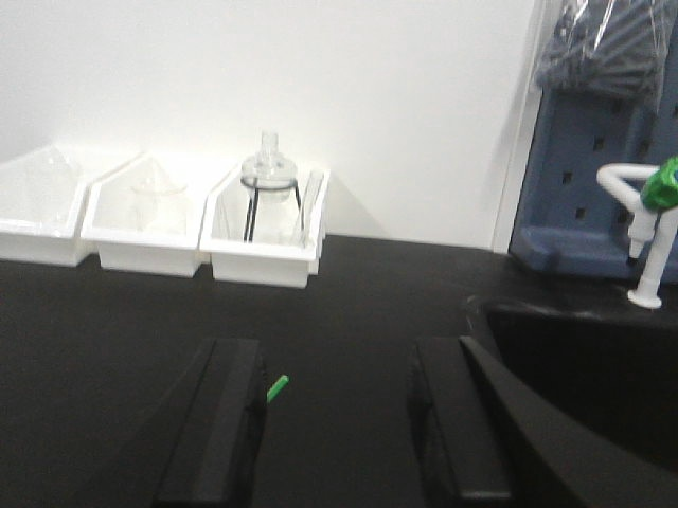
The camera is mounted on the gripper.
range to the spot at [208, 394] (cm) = 9.5
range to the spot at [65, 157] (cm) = 88.4
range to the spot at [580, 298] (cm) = 75.7
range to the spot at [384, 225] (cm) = 91.3
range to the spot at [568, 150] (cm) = 81.9
